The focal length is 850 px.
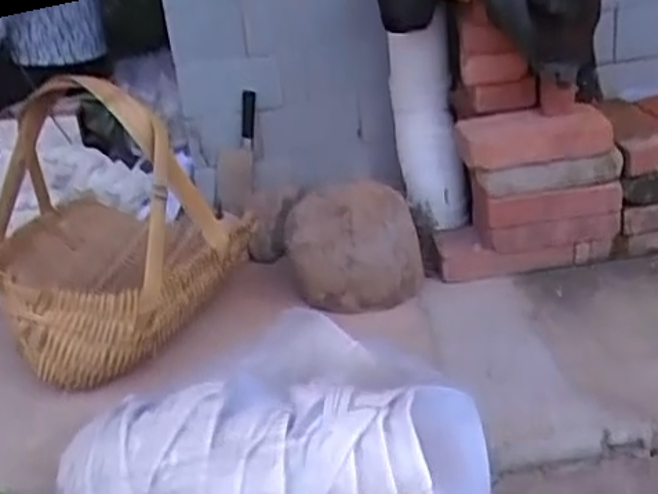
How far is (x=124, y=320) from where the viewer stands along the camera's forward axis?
123.4 cm

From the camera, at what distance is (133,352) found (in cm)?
126.6

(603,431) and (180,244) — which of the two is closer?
(603,431)

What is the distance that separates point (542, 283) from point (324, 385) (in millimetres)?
775

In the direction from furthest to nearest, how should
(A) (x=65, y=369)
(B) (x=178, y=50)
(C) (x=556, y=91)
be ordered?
(B) (x=178, y=50)
(C) (x=556, y=91)
(A) (x=65, y=369)

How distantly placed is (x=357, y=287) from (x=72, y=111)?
0.856m

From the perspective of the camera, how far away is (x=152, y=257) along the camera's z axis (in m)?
1.208

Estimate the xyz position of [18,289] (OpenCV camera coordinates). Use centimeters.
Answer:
(-47.0, 6.4, 127.3)

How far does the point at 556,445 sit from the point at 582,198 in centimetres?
50.2

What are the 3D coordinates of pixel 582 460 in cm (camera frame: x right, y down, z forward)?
(34.0, 28.6, 114.1)

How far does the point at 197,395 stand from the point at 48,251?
701 millimetres

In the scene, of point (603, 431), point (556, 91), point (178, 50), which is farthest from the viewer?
point (178, 50)

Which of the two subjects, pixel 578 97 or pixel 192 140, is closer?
pixel 578 97

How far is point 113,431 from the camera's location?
884mm

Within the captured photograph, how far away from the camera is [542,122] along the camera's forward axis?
1375mm

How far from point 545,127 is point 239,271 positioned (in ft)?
1.966

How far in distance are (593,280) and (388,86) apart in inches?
20.07

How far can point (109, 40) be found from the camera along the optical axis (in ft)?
6.027

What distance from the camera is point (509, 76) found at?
4.652 ft

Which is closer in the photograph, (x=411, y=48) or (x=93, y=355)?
(x=93, y=355)

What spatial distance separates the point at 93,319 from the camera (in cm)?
123.4

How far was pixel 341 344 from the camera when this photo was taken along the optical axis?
0.933m

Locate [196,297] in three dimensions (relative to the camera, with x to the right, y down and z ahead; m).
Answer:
(-0.205, 0.078, 1.307)
